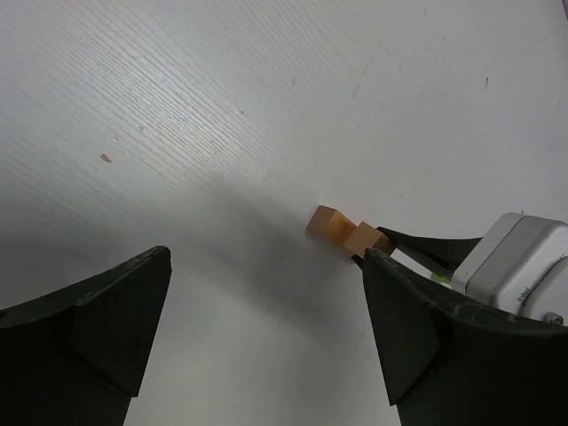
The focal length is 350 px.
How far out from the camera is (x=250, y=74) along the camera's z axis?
261mm

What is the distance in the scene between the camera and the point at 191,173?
0.254 metres

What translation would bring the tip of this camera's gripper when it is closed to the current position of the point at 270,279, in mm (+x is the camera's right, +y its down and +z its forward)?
(-1, 38, 154)

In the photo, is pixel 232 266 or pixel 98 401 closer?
pixel 98 401

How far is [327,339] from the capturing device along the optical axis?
0.350 meters

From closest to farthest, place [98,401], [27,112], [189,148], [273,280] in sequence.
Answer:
[98,401]
[27,112]
[189,148]
[273,280]

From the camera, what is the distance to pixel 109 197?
0.757 feet

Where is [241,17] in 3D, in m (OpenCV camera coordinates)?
(-0.026, -0.144, 0.250)

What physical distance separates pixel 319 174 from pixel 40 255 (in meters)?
0.216

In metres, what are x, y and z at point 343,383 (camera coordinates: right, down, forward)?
(0.072, 0.181, 0.374)

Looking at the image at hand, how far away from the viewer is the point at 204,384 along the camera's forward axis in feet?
0.958

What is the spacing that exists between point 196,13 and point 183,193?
4.85 inches

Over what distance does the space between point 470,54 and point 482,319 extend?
15.68 inches

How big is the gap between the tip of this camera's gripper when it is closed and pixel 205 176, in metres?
0.129

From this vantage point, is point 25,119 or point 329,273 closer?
point 25,119

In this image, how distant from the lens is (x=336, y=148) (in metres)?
0.312

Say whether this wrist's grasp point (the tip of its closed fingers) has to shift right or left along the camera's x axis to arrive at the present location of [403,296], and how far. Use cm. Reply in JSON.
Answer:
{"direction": "right", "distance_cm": 4.1}

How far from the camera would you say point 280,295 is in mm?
312

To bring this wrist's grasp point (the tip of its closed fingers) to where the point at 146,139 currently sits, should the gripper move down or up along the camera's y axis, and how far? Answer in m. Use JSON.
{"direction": "up", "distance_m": 0.069}

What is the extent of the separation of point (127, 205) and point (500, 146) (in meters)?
0.435

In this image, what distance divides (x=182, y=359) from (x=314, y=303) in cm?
12.9

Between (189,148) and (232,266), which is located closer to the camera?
(189,148)

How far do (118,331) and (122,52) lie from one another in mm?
186

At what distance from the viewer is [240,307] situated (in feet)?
0.968

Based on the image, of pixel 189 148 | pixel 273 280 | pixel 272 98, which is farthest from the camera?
pixel 273 280

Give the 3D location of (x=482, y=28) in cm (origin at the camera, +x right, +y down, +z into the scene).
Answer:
(22.3, -20.4, 37.5)

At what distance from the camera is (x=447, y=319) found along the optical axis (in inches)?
2.90
